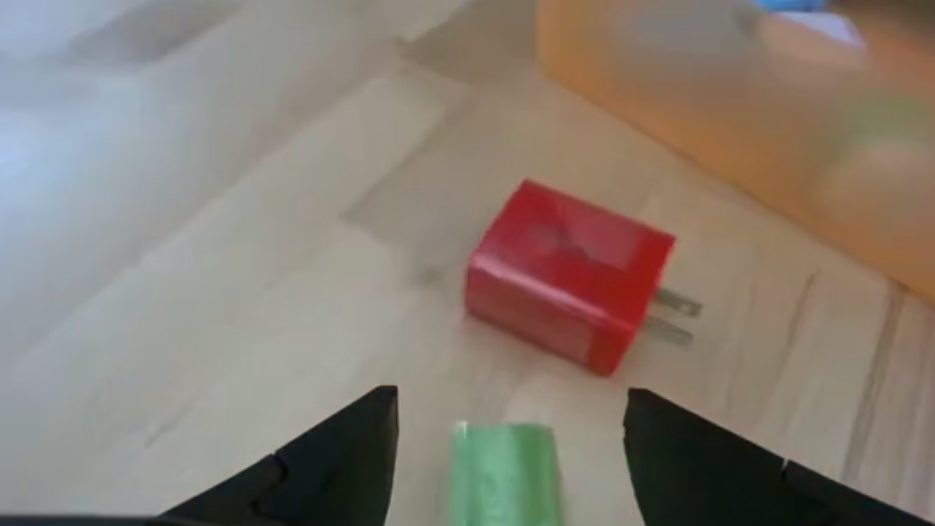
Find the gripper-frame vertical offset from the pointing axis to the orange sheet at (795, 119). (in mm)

up 54mm

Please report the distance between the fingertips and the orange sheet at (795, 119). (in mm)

166mm

